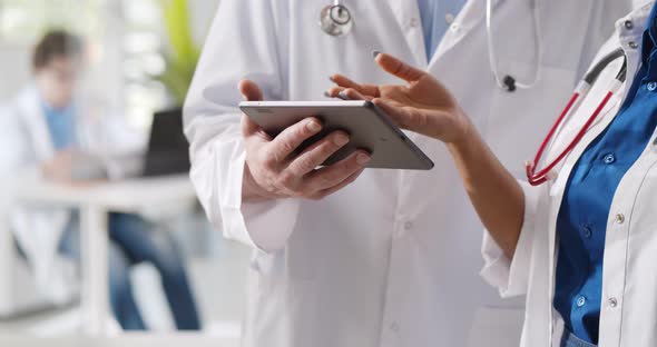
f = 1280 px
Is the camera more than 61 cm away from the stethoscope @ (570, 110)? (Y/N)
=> Y.
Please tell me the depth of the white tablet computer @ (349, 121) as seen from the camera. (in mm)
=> 1302 mm.
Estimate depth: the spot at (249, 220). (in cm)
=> 150.3 cm.
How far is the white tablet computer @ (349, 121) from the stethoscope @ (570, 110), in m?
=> 0.311 m.
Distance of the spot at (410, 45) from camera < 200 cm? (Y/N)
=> Y.
